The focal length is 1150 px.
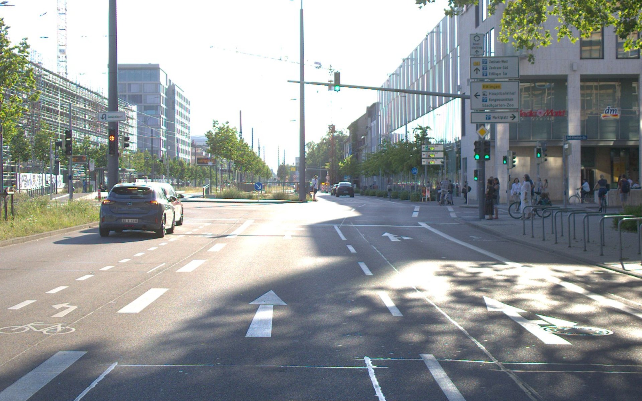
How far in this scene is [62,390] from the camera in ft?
27.8

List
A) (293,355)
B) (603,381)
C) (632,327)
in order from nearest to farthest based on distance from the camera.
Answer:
1. (603,381)
2. (293,355)
3. (632,327)

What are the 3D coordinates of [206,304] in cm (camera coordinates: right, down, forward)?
(-142, 136, 1450)

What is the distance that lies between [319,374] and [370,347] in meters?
1.70

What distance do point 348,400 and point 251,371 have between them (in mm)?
1313

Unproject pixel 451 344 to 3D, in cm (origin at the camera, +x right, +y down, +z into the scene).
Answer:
(130, 144, 1122)

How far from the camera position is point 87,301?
14.7 meters

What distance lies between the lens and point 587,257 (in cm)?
2566

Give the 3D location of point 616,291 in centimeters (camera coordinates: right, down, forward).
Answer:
(464, 148, 1789)

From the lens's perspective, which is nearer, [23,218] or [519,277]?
[519,277]

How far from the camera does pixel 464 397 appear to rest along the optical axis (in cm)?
844

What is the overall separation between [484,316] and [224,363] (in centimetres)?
493

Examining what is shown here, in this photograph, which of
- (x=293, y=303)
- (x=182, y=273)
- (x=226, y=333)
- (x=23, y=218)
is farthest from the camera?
(x=23, y=218)

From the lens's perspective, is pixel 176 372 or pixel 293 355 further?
pixel 293 355

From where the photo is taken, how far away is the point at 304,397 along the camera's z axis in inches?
326

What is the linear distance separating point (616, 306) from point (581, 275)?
543cm

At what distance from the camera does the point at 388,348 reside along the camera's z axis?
10807 millimetres

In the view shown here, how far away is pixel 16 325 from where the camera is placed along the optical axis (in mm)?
12113

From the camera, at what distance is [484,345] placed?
36.9 ft

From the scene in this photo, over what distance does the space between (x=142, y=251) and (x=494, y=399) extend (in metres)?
17.1

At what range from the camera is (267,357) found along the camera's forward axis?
10.0m

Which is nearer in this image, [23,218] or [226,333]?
[226,333]

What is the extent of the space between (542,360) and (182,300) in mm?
5805
